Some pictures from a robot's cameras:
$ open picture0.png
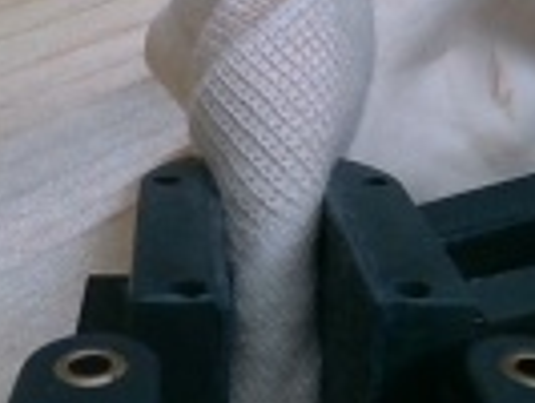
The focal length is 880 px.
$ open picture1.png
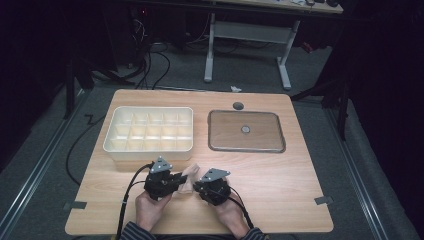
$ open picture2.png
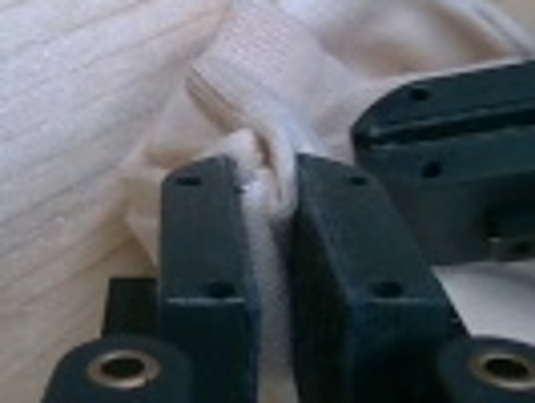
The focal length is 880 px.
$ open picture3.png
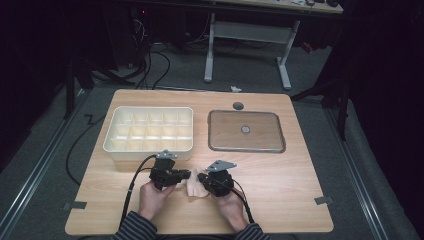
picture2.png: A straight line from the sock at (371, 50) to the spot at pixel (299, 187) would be 71 mm long.
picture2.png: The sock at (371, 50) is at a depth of 169 mm.
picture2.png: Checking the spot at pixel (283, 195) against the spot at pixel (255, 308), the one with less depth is the spot at pixel (255, 308).
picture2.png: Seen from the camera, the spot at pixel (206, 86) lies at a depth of 130 mm.
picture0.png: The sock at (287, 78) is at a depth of 96 mm.
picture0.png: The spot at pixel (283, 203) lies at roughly 97 mm from the camera.
